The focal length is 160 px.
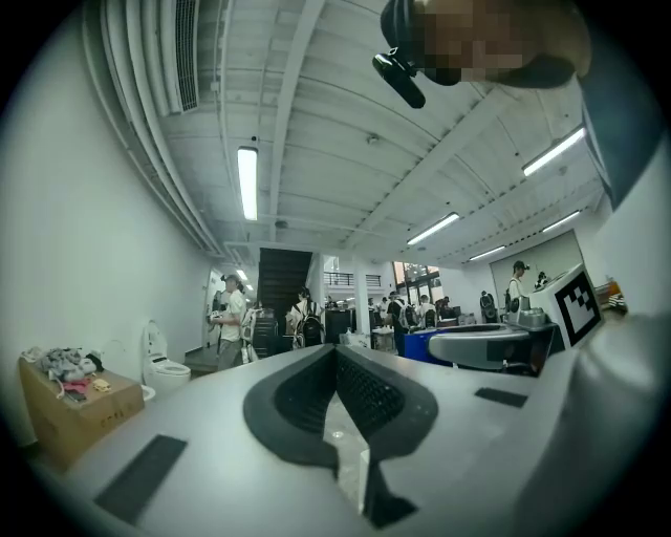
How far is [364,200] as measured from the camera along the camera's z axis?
98.60 inches

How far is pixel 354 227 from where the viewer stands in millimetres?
3283

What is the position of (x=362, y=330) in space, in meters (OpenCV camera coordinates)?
(0.607, 1.401, 3.356)

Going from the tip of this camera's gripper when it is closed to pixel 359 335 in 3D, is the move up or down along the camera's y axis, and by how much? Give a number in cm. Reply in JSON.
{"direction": "down", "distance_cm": 123.0}

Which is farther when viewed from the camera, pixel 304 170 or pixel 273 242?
pixel 273 242

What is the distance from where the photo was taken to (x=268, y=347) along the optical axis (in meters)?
2.546

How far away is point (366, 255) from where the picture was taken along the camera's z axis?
4.045 metres

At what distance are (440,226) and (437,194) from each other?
0.575 meters

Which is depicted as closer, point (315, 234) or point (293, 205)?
point (293, 205)

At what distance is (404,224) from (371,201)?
112.8cm

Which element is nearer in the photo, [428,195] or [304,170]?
[304,170]

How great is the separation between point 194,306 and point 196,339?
79.5 centimetres

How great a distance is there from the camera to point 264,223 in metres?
2.955

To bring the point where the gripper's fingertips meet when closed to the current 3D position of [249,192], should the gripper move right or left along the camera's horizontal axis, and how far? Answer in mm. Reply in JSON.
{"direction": "left", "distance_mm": 1032}

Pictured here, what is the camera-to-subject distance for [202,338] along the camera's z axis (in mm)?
3096

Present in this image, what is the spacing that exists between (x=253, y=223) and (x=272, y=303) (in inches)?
94.11

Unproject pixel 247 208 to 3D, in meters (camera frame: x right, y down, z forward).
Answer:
(-1.179, -0.813, 1.924)

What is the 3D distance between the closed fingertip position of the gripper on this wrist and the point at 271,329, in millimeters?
3427

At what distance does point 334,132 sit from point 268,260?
129.43 inches

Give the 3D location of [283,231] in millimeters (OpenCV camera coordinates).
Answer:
(-1099, -788, 3268)

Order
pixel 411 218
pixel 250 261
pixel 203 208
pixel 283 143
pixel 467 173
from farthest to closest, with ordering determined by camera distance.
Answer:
1. pixel 250 261
2. pixel 411 218
3. pixel 203 208
4. pixel 467 173
5. pixel 283 143

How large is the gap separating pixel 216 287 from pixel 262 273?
59.22 inches

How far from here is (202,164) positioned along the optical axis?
4.801 ft

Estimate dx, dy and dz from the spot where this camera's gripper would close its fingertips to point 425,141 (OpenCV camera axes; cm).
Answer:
(105.2, -154.7, 130.8)

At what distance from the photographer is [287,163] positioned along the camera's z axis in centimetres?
172.4

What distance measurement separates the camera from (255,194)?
5.619ft

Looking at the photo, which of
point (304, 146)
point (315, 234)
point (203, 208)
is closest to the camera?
point (304, 146)
